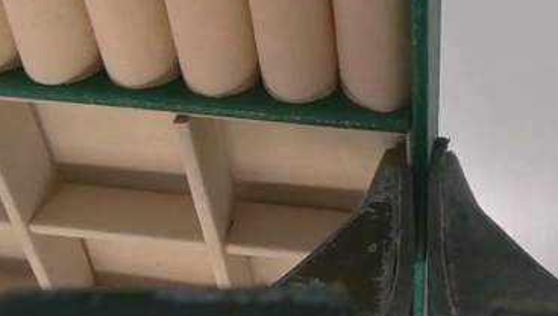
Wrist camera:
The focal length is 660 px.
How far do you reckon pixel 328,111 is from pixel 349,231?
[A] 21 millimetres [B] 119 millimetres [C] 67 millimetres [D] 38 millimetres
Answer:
D
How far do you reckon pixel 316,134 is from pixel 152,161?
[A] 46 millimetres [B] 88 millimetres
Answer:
A
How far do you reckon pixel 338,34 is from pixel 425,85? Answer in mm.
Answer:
19 millimetres
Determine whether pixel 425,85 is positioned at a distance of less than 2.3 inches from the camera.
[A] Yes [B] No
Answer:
B
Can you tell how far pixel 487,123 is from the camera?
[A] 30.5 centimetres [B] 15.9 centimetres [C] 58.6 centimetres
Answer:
A
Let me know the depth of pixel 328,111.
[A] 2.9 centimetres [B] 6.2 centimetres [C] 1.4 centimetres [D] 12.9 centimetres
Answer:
D
